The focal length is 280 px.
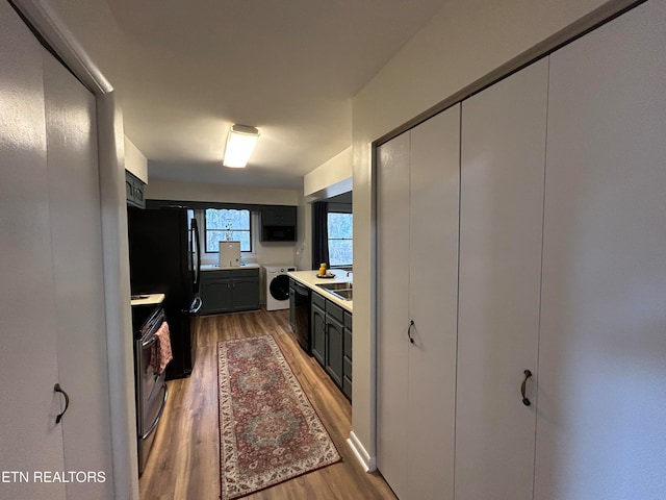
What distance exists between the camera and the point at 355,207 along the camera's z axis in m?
1.97

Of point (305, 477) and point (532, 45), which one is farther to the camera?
point (305, 477)

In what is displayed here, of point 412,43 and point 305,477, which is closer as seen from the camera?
point 412,43

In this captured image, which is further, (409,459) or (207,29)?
(409,459)

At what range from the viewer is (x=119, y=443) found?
4.13 feet

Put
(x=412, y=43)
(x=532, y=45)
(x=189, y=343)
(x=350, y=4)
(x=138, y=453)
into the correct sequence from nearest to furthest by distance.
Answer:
(x=532, y=45) < (x=350, y=4) < (x=412, y=43) < (x=138, y=453) < (x=189, y=343)

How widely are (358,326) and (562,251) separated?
1.39 m

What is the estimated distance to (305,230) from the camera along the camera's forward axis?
5793mm

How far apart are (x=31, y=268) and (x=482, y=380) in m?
1.52

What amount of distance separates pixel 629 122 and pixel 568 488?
101cm

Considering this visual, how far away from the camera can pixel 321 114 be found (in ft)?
7.09

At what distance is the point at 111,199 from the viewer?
1230 mm

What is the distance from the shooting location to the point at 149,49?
4.64 feet

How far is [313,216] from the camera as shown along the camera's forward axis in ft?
18.4

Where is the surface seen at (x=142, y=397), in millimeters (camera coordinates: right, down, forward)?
(-1245, 960, 1812)

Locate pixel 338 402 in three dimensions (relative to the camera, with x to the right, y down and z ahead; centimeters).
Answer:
(5, 141, 257)

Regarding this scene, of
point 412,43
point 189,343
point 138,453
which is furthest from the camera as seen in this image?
point 189,343

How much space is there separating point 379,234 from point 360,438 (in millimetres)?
1436

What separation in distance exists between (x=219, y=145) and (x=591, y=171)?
9.65 ft

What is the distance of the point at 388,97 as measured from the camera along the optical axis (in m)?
1.54

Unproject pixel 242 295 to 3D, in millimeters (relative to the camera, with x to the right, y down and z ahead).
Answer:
(-1748, 879, 5395)

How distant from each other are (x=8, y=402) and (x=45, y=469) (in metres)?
0.29

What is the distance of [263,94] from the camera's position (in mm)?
1856
